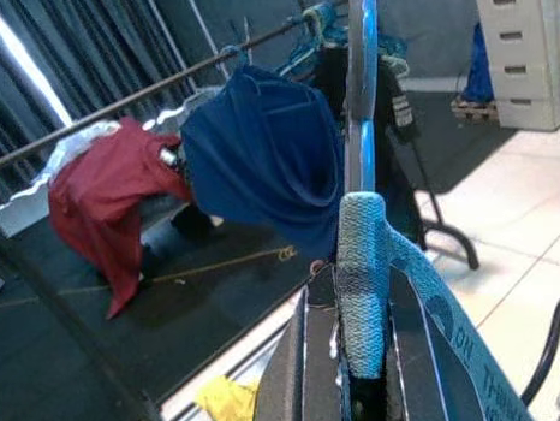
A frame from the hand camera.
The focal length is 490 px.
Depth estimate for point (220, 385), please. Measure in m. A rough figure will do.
Close to 1.12 meters.
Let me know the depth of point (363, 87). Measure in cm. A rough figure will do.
I'd estimate 9 centimeters.
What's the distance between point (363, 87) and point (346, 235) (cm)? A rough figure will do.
Somewhere around 3 centimeters.
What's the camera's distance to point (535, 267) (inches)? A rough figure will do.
The camera is 47 inches from point (535, 267).
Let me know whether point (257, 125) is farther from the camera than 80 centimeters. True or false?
true
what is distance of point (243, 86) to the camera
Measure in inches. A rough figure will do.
Somewhere near 38 inches.
